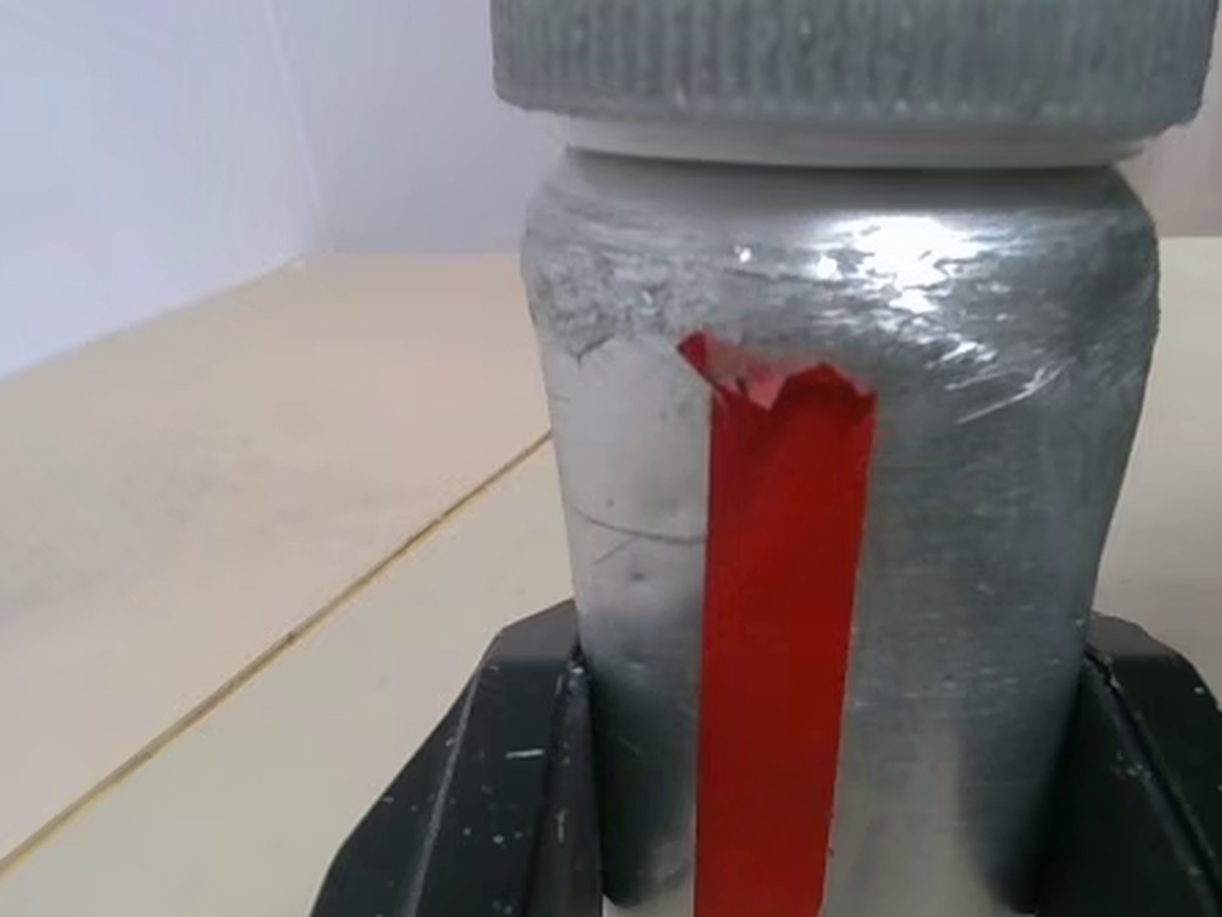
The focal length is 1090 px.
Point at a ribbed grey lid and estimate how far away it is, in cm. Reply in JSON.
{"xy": [854, 34], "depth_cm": 5.6}
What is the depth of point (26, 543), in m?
0.39
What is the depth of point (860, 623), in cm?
6.6
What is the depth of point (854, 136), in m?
0.06
